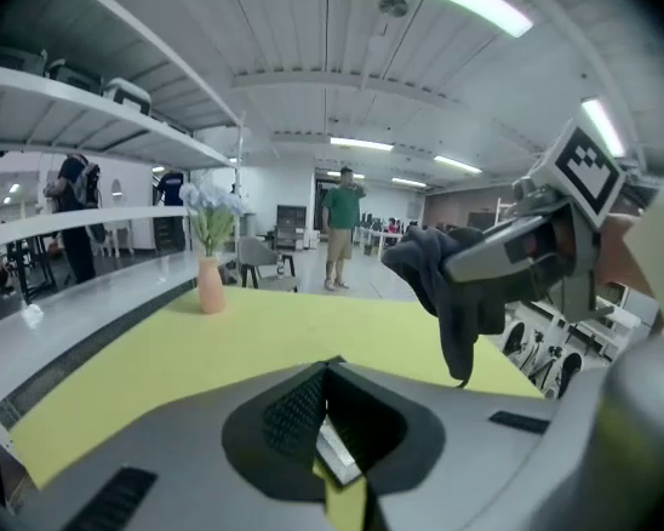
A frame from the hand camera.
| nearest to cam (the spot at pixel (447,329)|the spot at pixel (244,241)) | the spot at pixel (447,329) |
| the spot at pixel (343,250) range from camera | 99.8 inches |
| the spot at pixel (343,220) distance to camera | 92.5 inches |
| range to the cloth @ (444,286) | 6.4 inches |
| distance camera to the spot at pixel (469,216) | 171.0 inches |
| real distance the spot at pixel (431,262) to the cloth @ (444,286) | 1.0 inches |
